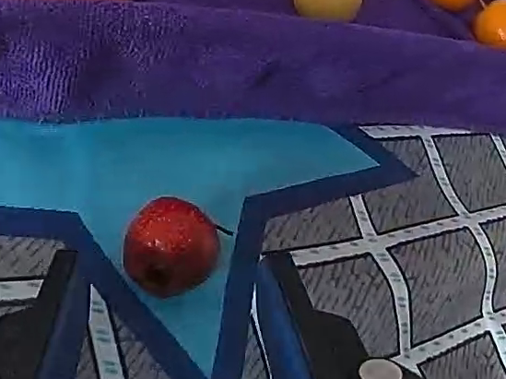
To reach the purple towel seen at [146, 55], which vertical direction in the picture must the red fruit seen at [170, 246] travel? Answer in JSON.
Answer:
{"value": "up"}
which way must the purple towel seen at [146, 55] travel sideways to end up centred in the photo? Answer in JSON.
Answer:
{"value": "right"}
what sideways direction should the red fruit seen at [170, 246] move in to be centred in the image horizontally? Answer in JSON.
Answer:
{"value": "right"}
If the fingers spread to 40 mm, is the red fruit seen at [170, 246] too wide for them? Answer in JSON.
Answer:
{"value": false}
